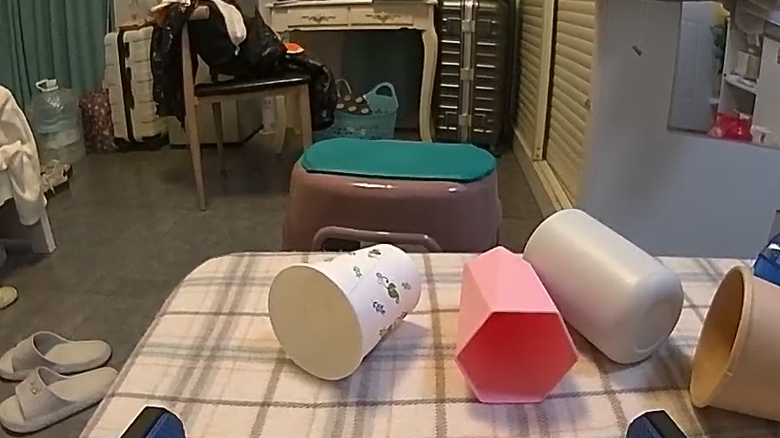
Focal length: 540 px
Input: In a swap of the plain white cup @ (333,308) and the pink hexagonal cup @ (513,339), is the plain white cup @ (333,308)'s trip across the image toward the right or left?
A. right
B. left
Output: A
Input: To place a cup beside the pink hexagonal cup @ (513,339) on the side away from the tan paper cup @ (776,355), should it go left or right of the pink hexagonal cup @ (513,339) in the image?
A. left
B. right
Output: A
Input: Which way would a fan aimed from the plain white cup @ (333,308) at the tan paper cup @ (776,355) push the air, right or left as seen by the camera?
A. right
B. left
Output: A
